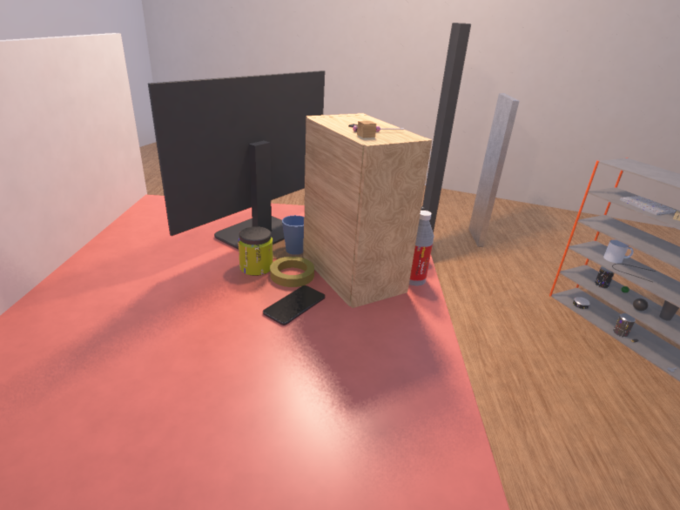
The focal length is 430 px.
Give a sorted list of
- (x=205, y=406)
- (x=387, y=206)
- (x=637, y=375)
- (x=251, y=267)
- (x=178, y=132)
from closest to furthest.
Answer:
1. (x=205, y=406)
2. (x=387, y=206)
3. (x=178, y=132)
4. (x=251, y=267)
5. (x=637, y=375)

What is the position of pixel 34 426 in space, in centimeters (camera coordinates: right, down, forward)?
(-48.2, 27.0, 68.5)

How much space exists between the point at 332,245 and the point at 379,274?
132mm

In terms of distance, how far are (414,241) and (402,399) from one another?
1.232ft

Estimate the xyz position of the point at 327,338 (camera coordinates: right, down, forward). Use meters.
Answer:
(-0.025, 0.175, 0.911)

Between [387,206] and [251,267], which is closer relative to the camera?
[387,206]

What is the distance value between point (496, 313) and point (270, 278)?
1.744 metres

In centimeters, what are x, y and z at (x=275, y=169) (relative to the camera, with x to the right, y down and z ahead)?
(-18.9, -25.3, 127.3)

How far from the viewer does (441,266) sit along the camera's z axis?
2.889m

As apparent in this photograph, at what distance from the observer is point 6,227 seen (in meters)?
0.913

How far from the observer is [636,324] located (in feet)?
7.972

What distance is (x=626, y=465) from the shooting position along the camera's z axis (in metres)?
1.637

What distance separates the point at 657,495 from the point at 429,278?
125.7 cm

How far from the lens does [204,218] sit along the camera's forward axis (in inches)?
44.30

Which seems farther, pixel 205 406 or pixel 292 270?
pixel 292 270

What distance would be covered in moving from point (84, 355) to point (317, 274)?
1.787 ft

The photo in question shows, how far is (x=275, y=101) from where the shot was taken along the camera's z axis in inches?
46.57

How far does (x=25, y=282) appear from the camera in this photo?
3.217 feet

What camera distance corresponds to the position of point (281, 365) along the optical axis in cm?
83.4

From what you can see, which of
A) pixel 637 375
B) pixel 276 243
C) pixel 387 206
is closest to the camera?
pixel 387 206

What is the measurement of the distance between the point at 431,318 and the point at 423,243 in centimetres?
18.6

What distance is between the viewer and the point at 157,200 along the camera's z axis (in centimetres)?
149.5

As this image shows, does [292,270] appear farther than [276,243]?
No
